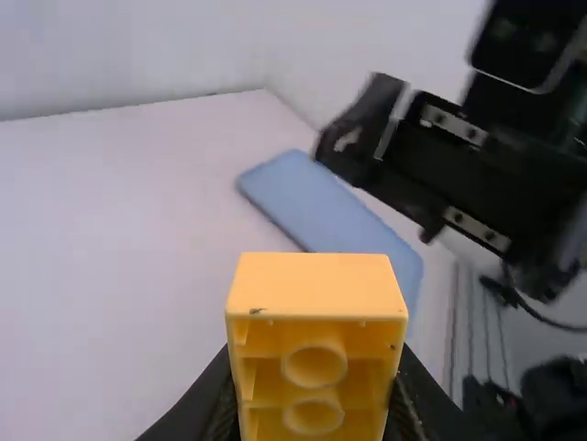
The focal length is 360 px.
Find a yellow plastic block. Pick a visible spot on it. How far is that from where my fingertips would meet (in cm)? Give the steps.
Where the fingertips would meet: at (303, 354), depth ≈ 9.5 cm
Yellow plastic block: at (316, 322), depth ≈ 6.8 cm
Ahead = object depth − fingertip depth = 6.8 − 9.5 = -2.7 cm
Right of the fingertips ≈ 0.2 cm
Down from the fingertips ≈ -1.6 cm
Total distance = √(ahead² + right² + down²) = √((-2.7)² + 0.2² + (-1.6)²) = 3.1 cm
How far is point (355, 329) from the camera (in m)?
0.070
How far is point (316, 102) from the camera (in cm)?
92.8
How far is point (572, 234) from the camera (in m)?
0.160
